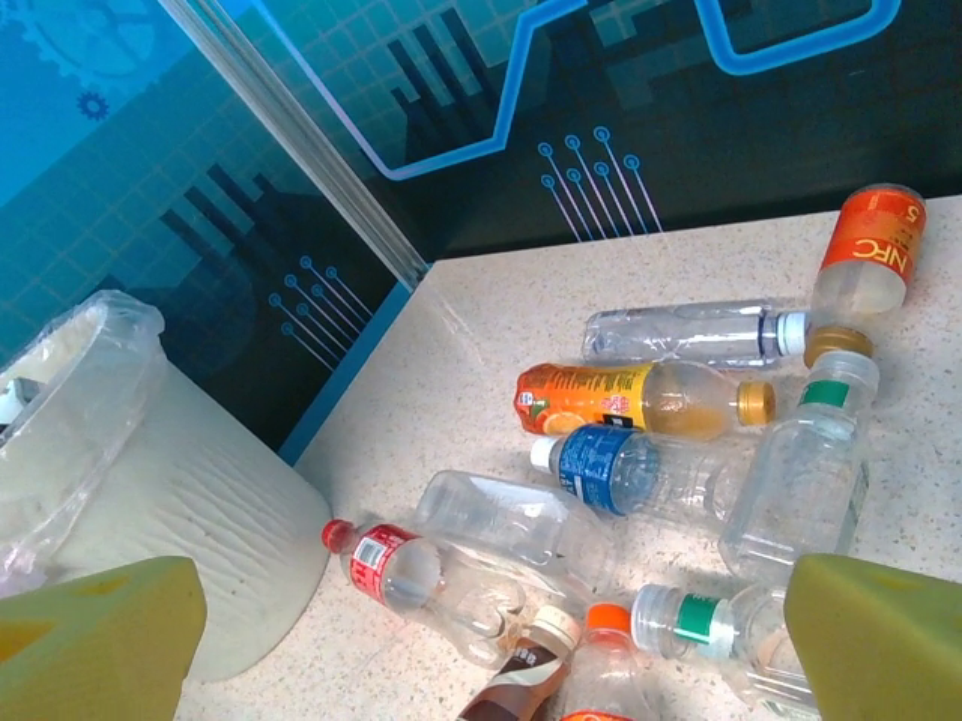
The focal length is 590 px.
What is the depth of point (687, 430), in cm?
42.9
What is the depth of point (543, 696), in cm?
36.3
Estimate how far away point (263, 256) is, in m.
0.796
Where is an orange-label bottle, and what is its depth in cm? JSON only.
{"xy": [880, 226], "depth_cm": 42.2}
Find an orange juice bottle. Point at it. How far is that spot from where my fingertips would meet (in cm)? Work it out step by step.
Where the fingertips would meet: pixel (491, 584), depth ~ 9.3 cm
Orange juice bottle: pixel (672, 397), depth ~ 43.4 cm
Ahead = object depth - fingertip depth = 43.4 - 9.3 = 34.1 cm
Right of the fingertips ~ 13.8 cm
Down from the fingertips ~ -1.2 cm
Straight-line distance = sqrt(ahead**2 + right**2 + down**2) = sqrt(34.1**2 + 13.8**2 + (-1.2)**2) = 36.8 cm
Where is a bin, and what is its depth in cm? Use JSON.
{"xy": [125, 466], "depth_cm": 44.5}
